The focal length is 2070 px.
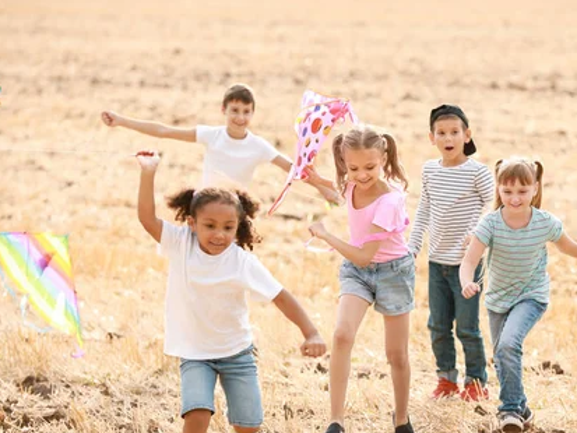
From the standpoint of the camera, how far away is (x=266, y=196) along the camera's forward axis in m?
25.7

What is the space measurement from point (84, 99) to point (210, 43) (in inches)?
1013

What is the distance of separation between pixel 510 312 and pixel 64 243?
123 inches

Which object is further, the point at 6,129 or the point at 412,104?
the point at 412,104

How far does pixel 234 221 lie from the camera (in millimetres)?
9983

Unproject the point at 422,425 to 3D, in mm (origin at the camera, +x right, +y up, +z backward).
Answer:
(772, -1203, -11886)

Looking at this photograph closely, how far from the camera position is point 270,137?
33584 millimetres

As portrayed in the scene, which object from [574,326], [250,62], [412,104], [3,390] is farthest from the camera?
[250,62]

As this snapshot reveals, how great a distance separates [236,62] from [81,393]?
146 feet

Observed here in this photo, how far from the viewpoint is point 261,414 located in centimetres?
1025

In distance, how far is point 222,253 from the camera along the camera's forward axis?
33.1ft

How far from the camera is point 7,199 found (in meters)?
25.2

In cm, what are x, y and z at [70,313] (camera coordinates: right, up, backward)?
(-137, -61, -1300)

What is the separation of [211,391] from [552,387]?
155 inches

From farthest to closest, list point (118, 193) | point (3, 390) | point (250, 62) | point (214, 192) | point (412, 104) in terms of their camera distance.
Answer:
1. point (250, 62)
2. point (412, 104)
3. point (118, 193)
4. point (3, 390)
5. point (214, 192)

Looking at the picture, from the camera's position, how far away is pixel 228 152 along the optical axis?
1399 centimetres

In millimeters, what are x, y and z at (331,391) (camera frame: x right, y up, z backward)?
(239, -966, -11381)

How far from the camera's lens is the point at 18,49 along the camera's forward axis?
6012cm

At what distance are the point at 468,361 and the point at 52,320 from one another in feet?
8.67

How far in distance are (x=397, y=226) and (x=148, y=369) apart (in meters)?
3.19

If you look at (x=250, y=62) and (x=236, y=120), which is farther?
(x=250, y=62)

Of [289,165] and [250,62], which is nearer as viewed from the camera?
[289,165]

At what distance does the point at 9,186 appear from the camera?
26.3 m
